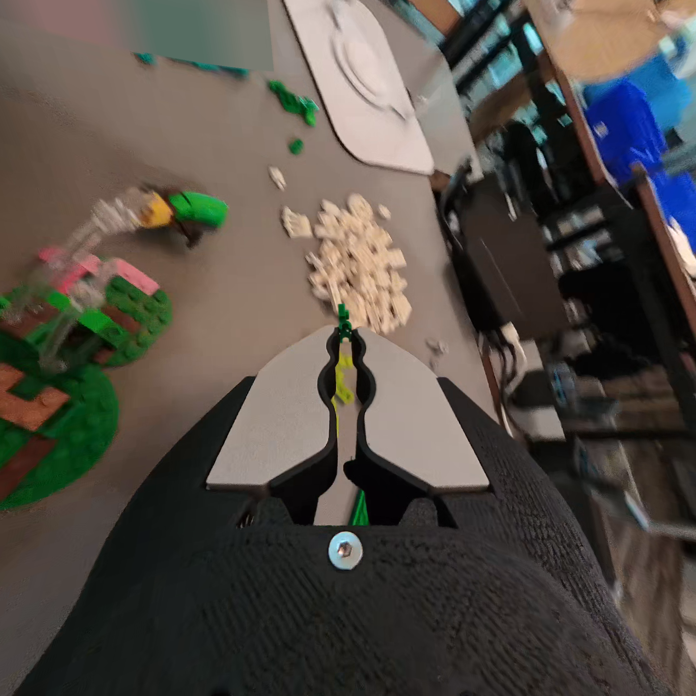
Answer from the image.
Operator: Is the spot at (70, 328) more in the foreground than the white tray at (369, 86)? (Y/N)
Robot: Y
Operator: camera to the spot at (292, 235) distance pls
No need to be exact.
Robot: Roughly 9 in.
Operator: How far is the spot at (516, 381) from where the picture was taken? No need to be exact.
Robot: I'd estimate 14 in.
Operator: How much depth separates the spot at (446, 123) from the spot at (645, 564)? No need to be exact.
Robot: The spot at (645, 564) sits 84 in further back.
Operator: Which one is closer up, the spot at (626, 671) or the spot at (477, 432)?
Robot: The spot at (626, 671) is in front.
